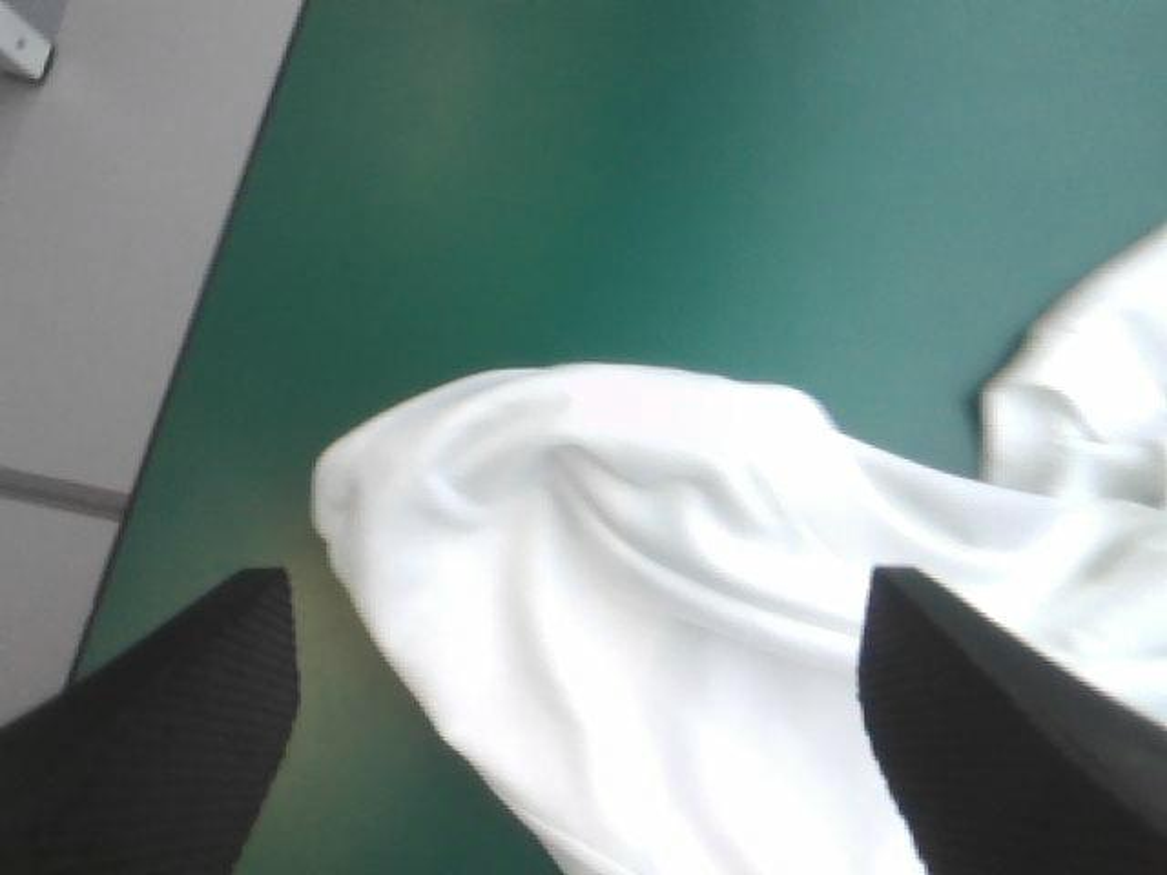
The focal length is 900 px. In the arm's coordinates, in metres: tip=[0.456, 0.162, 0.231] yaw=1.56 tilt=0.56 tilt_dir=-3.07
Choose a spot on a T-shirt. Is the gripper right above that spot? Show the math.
T-shirt: at (619, 586)
Going straight down, the gripper lands at: (611, 596)
Error right in the picture: about 0.002 m
Error up in the picture: about 0.003 m
Picture right, in the arm's axes = (cos(yaw), sin(yaw)) = (cos(1.56), sin(1.56)) = (0.011, 1.000)
Picture up, in the arm's axes = (-sin(yaw), cos(yaw)) = (-1.000, 0.011)
Move = error right * picture right + error up * picture up = 0.002 * (0.011, 1.000) + 0.003 * (-1.000, 0.011) = (-0.003, 0.002) m
Goal = tip + move = (0.456, 0.162) + (-0.003, 0.002) = (0.453, 0.164) m
Length of the move = sqrt((-0.003)^2 + 0.002^2) = 0.004 m
Lined up (within 0.02 m)? 0.004 < 0.02, so yes
